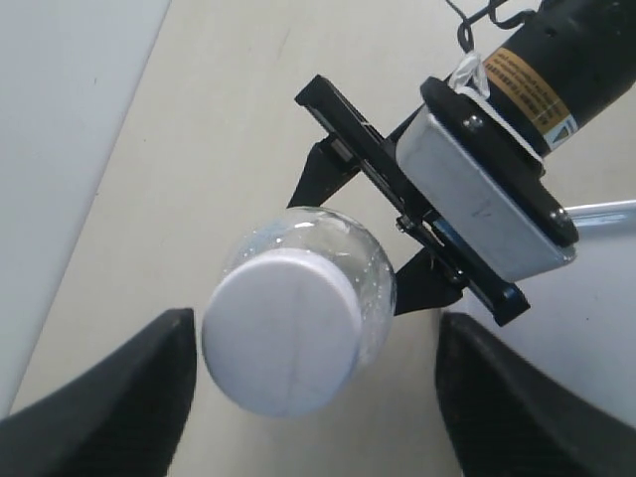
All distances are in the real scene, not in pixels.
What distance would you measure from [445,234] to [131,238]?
0.912 ft

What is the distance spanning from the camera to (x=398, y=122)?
382mm

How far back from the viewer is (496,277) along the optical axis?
24.2 cm

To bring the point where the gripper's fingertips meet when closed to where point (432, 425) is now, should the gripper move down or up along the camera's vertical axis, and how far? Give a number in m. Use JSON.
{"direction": "down", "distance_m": 0.095}

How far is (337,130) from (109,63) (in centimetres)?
29.1

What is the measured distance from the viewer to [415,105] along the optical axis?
383 mm

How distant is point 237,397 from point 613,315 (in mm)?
270

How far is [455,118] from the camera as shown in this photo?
0.169m

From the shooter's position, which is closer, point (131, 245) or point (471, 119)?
point (471, 119)

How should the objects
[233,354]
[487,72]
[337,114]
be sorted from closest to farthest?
[233,354]
[487,72]
[337,114]

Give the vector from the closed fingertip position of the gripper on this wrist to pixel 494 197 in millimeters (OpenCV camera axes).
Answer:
(59, -39, 47)

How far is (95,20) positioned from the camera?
0.426m

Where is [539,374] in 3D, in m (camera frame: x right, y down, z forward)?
(0.040, 0.028, 0.089)

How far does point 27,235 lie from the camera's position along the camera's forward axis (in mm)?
393

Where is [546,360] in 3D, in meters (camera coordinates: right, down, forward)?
(0.138, 0.086, 0.296)

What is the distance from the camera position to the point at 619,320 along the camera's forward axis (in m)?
0.293

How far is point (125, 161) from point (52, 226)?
81 mm

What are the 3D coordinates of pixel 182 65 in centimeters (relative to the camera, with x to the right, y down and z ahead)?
(-12.6, -14.4, 46.7)

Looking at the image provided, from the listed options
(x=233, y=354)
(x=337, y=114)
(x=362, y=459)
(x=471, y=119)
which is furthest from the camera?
(x=362, y=459)

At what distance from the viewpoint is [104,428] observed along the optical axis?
72mm

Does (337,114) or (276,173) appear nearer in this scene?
(337,114)

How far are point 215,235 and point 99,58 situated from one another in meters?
0.195

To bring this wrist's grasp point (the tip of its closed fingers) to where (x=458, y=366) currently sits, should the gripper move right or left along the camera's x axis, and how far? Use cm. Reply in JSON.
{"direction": "right", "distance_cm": 2.9}

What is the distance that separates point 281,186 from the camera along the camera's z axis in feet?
1.280

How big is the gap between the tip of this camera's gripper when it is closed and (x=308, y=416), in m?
0.225

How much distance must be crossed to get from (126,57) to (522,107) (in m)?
0.380

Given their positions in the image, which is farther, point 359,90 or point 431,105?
point 359,90
